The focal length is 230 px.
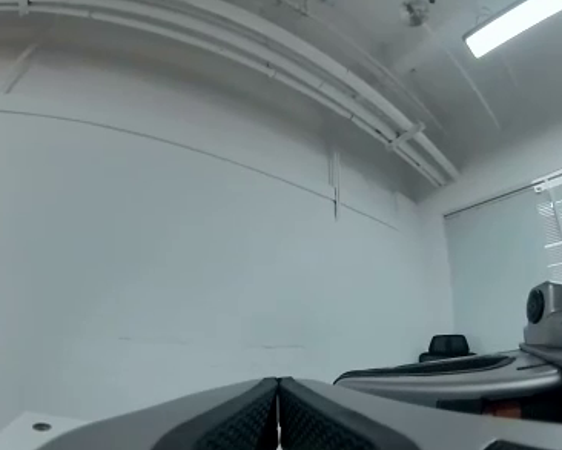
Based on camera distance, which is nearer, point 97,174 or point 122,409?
point 122,409

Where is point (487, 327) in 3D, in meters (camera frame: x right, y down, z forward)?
(1.742, 0.789, 1.437)

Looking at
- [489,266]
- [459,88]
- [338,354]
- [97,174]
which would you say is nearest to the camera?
[97,174]

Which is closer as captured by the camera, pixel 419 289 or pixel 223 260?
pixel 223 260

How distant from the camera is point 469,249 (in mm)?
1792

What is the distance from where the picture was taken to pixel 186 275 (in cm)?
105.7

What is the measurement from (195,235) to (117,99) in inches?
39.72

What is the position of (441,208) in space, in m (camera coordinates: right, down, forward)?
(1.645, -0.218, 2.144)

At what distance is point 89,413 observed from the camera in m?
0.608

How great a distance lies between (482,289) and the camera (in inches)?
62.21

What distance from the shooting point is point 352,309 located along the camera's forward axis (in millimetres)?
1488

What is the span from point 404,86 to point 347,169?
39.66 inches

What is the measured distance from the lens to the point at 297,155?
5.680 feet

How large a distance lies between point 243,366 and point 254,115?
1652 millimetres

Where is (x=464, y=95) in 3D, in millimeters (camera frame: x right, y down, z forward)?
(1889, -1414, 1964)

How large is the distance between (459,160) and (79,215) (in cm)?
306.5

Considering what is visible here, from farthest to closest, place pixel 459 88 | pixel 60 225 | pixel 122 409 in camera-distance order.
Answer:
pixel 459 88, pixel 60 225, pixel 122 409

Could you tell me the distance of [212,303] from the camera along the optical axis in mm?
1069

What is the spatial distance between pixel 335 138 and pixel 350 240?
96.8cm

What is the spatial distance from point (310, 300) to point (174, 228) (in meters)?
0.883

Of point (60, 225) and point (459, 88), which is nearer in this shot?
point (60, 225)

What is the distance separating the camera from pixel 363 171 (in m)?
2.099

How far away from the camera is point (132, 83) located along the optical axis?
1.275m
